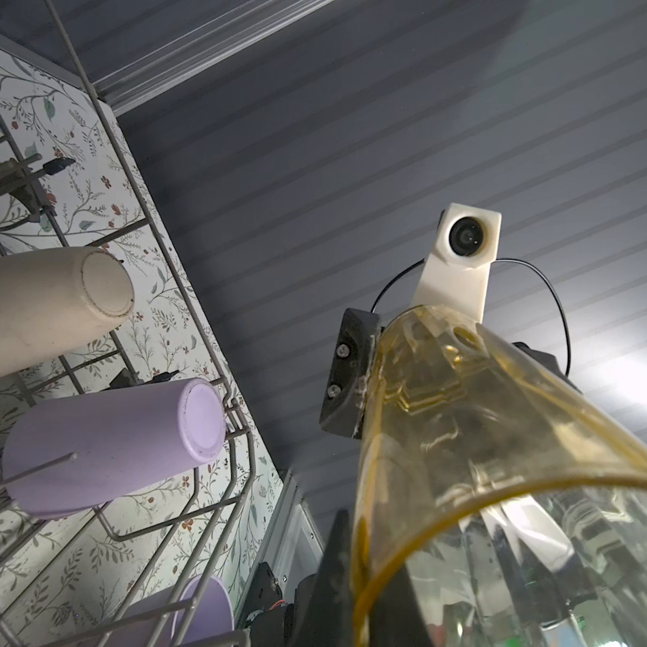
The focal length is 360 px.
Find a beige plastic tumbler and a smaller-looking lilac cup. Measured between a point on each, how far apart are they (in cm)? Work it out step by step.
Beige plastic tumbler: pixel (34, 304), depth ≈ 23.1 cm
Smaller-looking lilac cup: pixel (138, 434), depth ≈ 25.2 cm
Difference across the image ≈ 10.0 cm
Depth difference = 25.2 - 23.1 = 2.1 cm
Total distance = sqrt(difference across the image^2 + depth difference^2) = sqrt(10.0^2 + 2.1^2) = 10.2 cm
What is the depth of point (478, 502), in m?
0.06
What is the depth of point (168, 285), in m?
0.58
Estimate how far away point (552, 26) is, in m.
0.59
